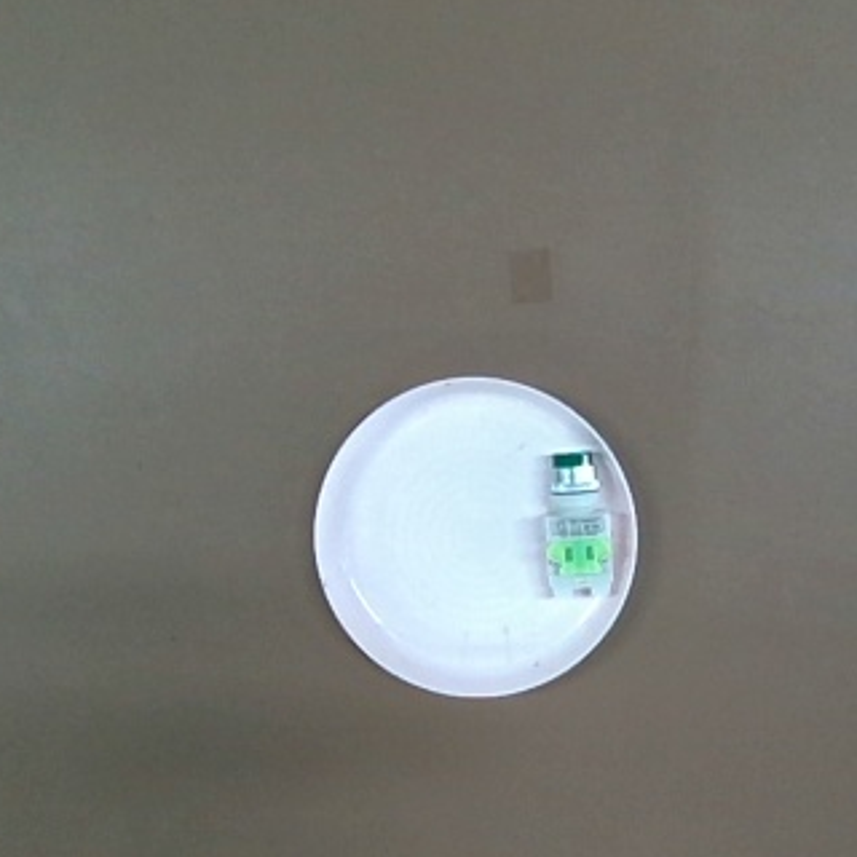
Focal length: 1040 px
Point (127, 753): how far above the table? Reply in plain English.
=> Its height is 0.0 centimeters.
